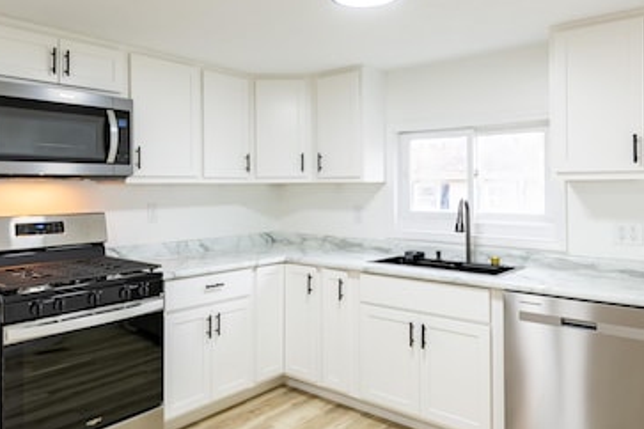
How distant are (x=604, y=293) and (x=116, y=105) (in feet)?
8.26

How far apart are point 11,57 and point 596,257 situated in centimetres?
320

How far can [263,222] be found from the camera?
4.31m

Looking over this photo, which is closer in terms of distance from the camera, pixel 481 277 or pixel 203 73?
pixel 481 277

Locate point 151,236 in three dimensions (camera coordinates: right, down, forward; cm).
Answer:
(-115, 15, 342)

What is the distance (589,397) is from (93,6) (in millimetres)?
2852

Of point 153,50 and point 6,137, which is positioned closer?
point 6,137

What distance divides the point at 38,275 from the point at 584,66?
2.85 meters

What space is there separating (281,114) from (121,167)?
4.63ft

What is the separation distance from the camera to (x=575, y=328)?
8.31ft

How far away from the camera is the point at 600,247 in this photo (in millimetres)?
3037

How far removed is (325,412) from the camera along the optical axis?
338 centimetres

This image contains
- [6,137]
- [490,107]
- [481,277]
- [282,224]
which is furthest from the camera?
[282,224]

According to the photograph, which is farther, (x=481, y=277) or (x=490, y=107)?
(x=490, y=107)

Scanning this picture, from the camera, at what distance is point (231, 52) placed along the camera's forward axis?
3172 mm

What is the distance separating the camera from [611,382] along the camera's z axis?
8.09ft

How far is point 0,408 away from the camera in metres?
2.07

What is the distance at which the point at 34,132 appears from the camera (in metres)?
2.38

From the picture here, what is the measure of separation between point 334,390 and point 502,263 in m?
1.33

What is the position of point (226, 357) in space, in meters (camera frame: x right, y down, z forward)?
(-0.60, 0.87, 3.20)

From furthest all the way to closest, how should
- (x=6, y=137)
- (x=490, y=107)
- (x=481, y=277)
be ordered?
(x=490, y=107)
(x=481, y=277)
(x=6, y=137)

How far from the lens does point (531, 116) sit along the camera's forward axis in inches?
128

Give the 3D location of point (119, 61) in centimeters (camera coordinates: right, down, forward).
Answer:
(-117, -88, 287)
